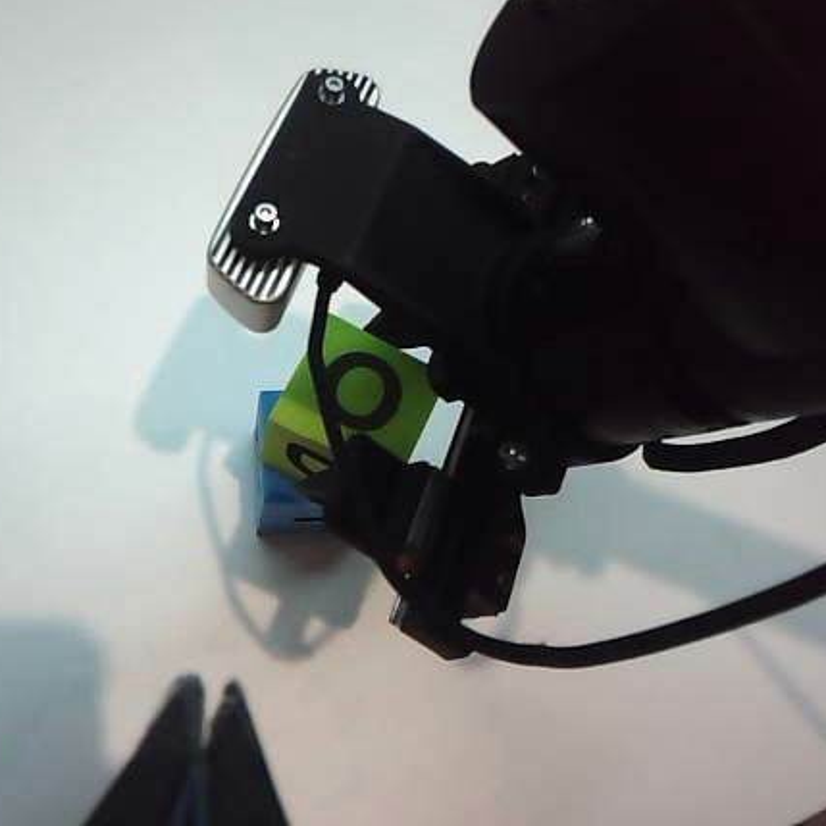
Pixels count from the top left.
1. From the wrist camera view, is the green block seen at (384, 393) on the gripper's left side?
No.
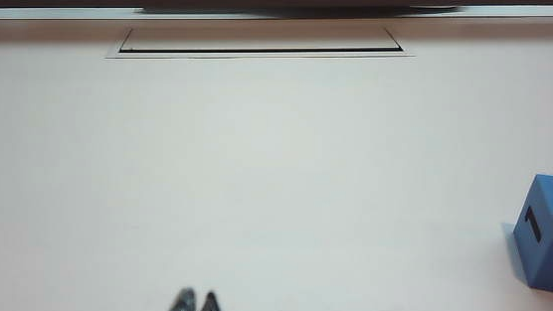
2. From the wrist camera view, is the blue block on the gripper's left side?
No.
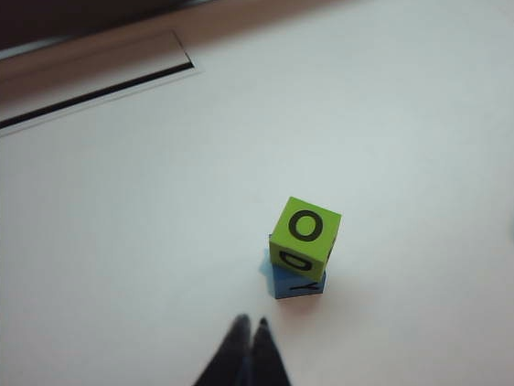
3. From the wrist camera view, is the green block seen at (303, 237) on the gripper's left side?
No.
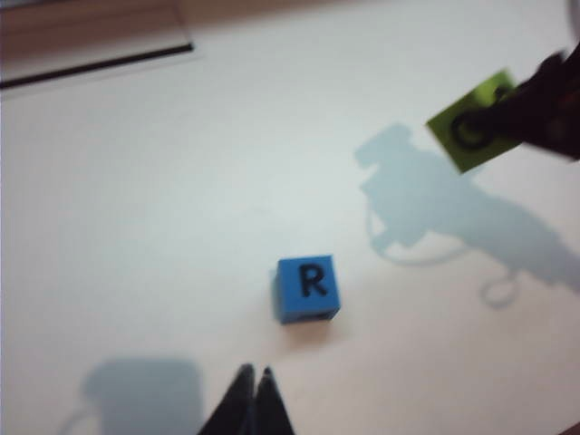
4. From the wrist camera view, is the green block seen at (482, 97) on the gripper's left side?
No.
